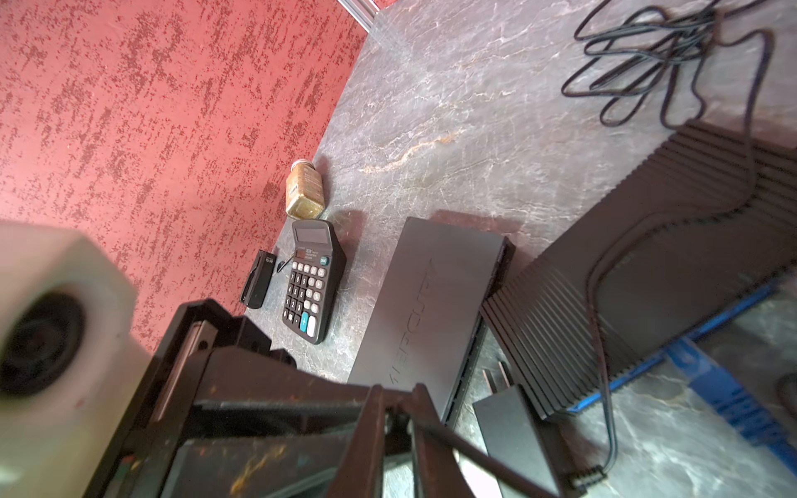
> When the wrist drifts right in the image from above the jar located at (305, 190), is it going toward or away from the flat black switch located at (426, 302)?
toward
> If a push sent the jar located at (305, 190) sliding toward the flat black switch located at (426, 302), which direction would it head from the camera's viewpoint, left or right?
right
> Someone directly behind the camera, looking where it looks, wants to face the ribbed box located at (646, 280). Should they turn left or right?
right
